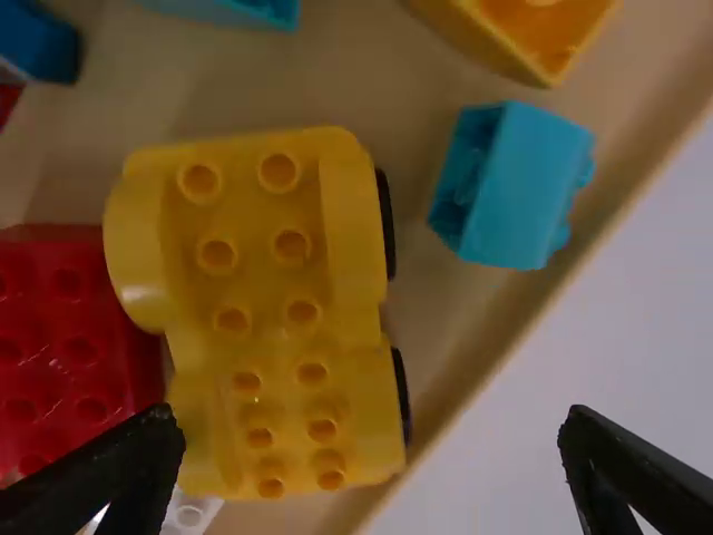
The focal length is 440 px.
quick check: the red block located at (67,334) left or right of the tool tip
Left.

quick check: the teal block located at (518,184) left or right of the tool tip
Right.

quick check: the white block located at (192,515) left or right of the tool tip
Left.

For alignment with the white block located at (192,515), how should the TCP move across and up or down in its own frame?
Left: 5.6 centimetres, down: 5.7 centimetres.

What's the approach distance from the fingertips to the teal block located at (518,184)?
~1.6 centimetres.

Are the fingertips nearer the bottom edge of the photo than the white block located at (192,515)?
No.

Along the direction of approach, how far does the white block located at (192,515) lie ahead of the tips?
~1.9 centimetres.

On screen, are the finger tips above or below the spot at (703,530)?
Above.

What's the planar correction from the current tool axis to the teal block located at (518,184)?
Right: 3.0 centimetres, up: 5.0 centimetres.

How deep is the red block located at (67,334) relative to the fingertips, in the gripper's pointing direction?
~1.5 centimetres.

